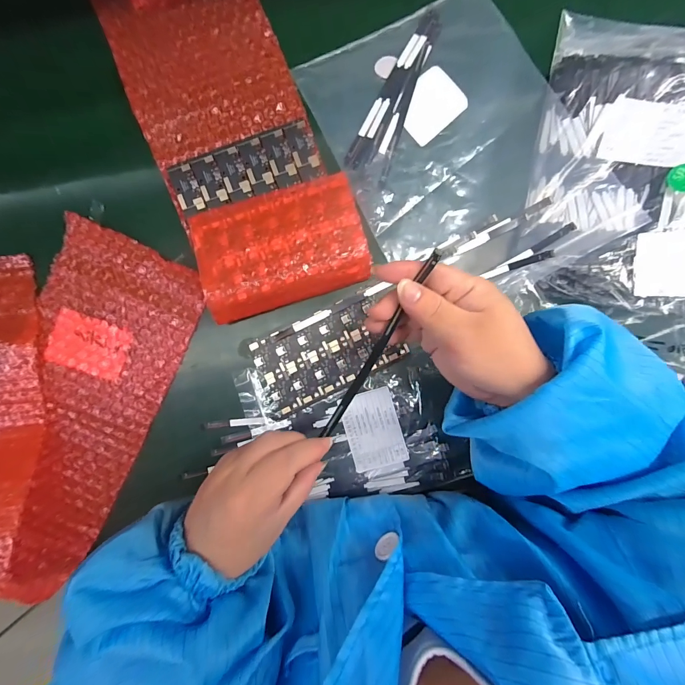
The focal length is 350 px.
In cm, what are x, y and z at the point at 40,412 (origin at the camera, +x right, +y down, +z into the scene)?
(-27.4, 6.3, 31.4)

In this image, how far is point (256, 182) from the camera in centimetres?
32.0

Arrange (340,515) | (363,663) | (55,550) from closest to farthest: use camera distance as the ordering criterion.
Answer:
(363,663) → (340,515) → (55,550)

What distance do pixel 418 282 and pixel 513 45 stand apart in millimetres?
277

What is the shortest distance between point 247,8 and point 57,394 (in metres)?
0.398

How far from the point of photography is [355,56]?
32.4cm

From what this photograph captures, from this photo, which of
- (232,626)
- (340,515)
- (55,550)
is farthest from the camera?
(55,550)

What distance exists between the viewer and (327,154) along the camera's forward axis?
320mm

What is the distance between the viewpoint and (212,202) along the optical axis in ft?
1.044

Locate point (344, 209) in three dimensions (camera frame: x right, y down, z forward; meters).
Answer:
(0.002, -0.116, 0.303)

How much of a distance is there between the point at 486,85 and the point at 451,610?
1.331ft

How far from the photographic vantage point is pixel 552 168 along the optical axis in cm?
31.6

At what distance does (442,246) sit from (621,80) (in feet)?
0.648

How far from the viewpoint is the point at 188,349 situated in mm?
326

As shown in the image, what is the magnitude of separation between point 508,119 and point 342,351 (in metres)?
0.264

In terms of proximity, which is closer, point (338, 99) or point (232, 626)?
point (232, 626)

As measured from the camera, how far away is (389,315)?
0.719ft

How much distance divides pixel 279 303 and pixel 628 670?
287mm

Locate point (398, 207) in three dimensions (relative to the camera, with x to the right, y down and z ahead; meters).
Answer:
(0.052, -0.126, 0.323)

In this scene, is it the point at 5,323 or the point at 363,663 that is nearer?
the point at 363,663

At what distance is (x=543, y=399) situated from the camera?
0.188m

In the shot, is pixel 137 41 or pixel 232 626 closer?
pixel 232 626

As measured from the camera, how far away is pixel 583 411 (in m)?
0.186
